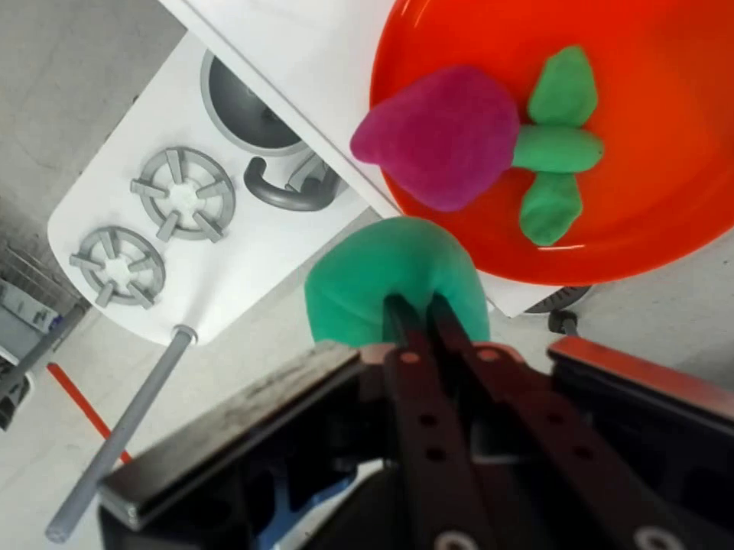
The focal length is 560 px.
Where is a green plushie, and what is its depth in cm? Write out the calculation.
Location: (403, 258)
Opposite edges: (305, 285), (478, 277)
Span in pixels = sqrt((478 - 305)**2 + (285 - 277)**2) = 173 px
Actual span ~ 5.5 cm
Distance from the camera = focal length * actual span / span in pixels = 560 * 5.5 / 173 = 17.8 cm
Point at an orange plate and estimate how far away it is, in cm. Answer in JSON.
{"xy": [702, 119], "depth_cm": 25.0}
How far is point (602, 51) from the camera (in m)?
0.24
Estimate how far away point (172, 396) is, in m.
1.57
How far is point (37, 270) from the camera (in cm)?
128.9
